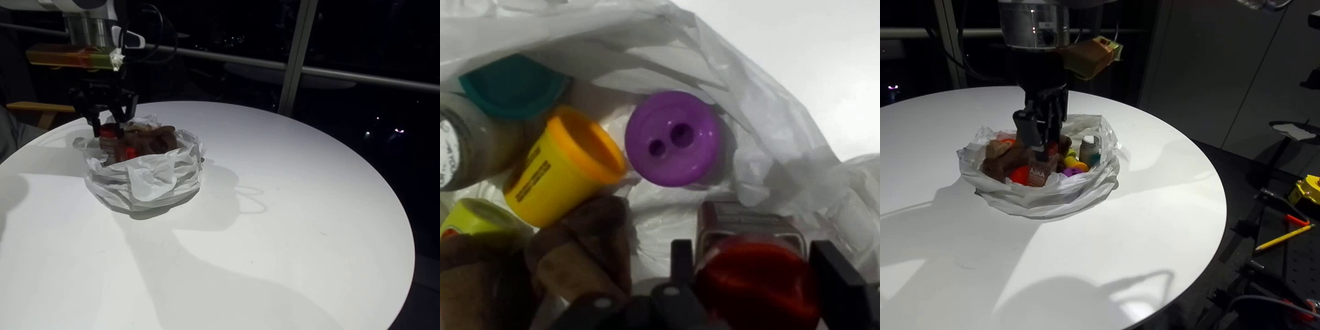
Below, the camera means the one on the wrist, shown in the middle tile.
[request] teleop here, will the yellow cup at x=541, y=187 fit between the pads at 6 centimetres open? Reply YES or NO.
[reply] YES.
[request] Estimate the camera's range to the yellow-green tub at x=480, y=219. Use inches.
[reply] 9.7 inches.
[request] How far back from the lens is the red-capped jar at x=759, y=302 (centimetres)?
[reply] 15.1 centimetres.
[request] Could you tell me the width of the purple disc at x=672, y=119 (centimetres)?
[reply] 4.6 centimetres.
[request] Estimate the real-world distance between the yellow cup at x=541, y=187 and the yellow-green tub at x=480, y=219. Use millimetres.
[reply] 43 millimetres.
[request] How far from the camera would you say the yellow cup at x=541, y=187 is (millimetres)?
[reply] 233 millimetres.
